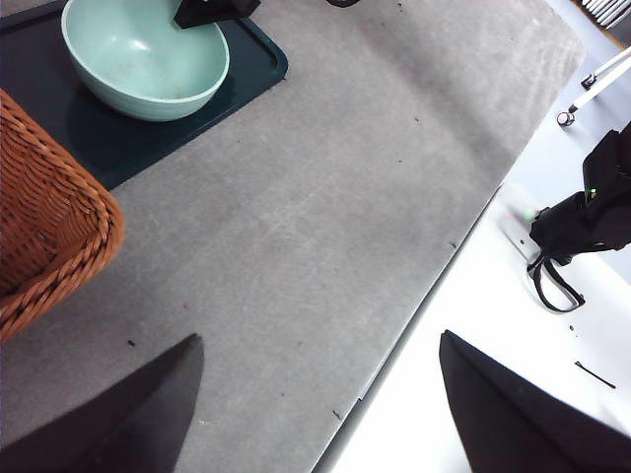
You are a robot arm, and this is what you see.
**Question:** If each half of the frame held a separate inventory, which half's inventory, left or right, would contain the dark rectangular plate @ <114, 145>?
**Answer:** left

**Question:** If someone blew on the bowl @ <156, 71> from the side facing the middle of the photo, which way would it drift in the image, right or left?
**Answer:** left

